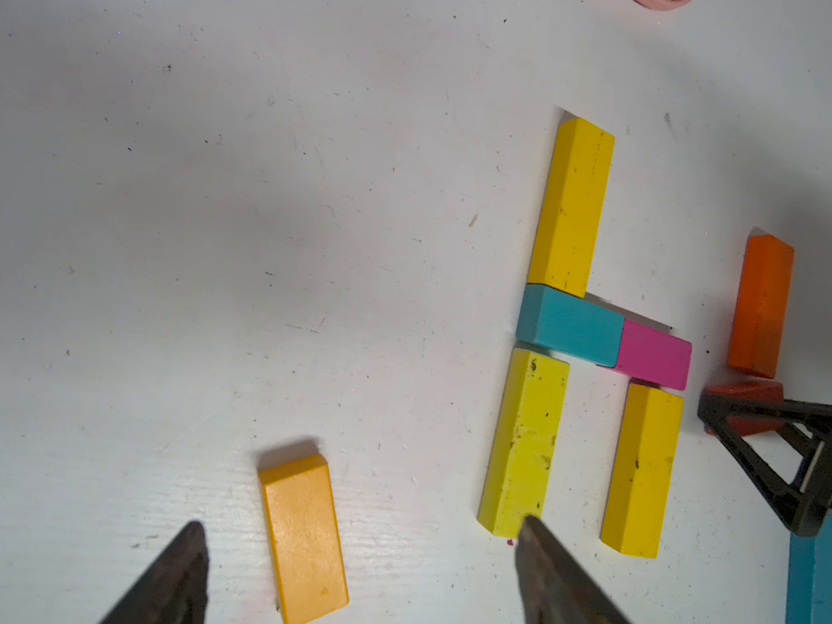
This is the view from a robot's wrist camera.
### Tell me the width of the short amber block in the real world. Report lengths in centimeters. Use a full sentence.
To grasp the short amber block, the gripper must open about 2.9 centimetres.

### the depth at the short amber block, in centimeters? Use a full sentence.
The distance from the camera to the short amber block comes out to 18.5 centimetres.

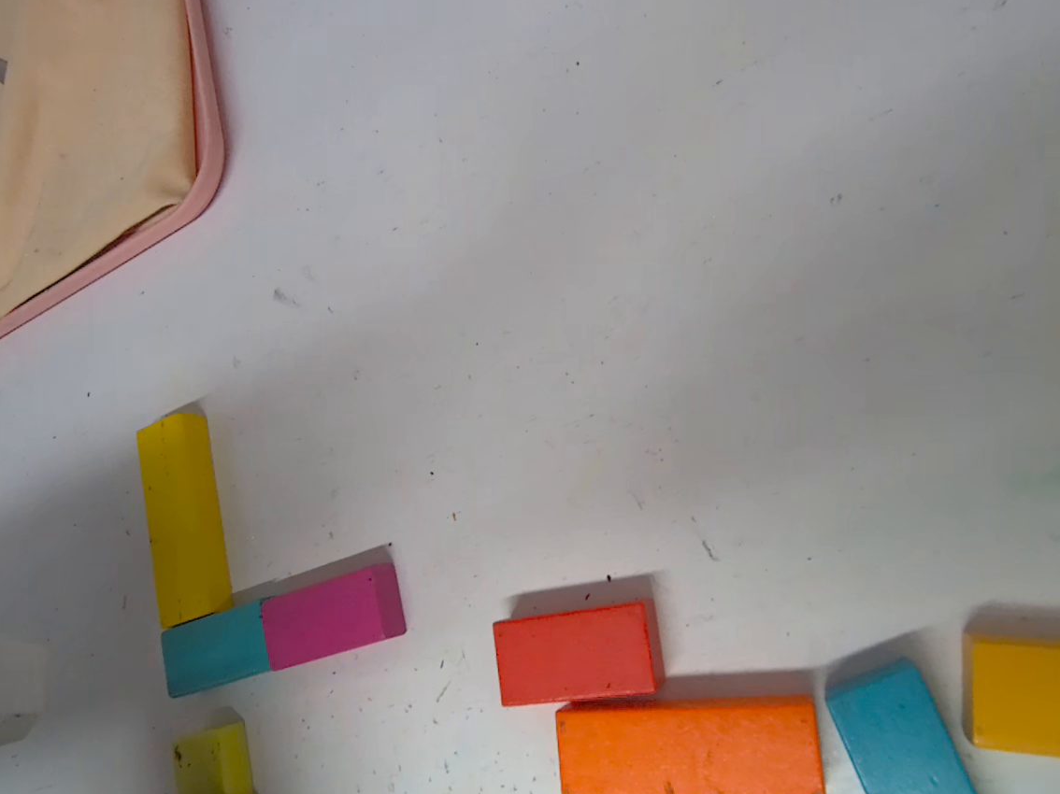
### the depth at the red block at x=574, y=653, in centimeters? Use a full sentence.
The distance from the camera to the red block at x=574, y=653 comes out to 22.5 centimetres.

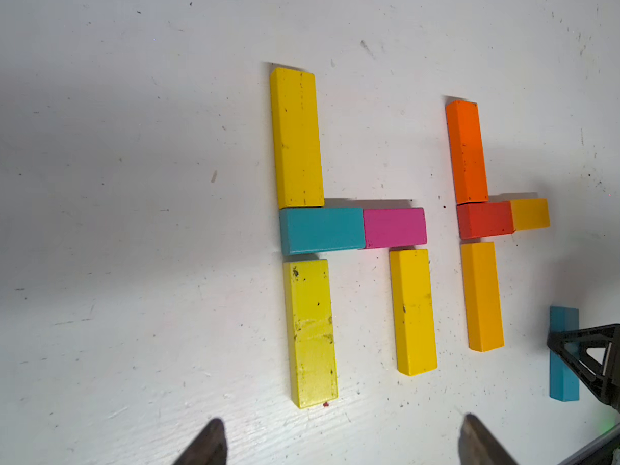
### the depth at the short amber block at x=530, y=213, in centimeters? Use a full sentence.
The distance from the camera to the short amber block at x=530, y=213 comes out to 34.9 centimetres.

